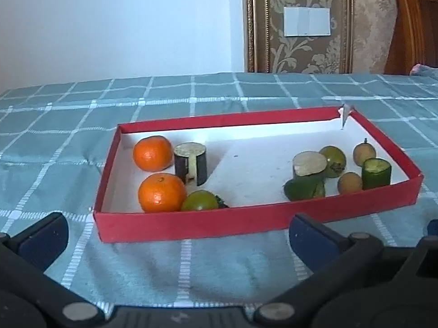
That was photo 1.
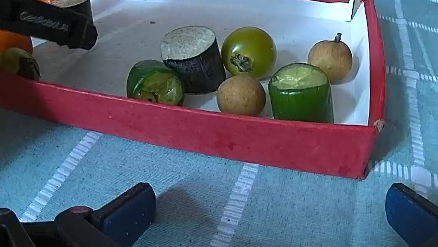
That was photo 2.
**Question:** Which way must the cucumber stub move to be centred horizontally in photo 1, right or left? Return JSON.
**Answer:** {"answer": "left"}

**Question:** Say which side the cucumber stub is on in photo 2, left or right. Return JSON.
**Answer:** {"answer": "right"}

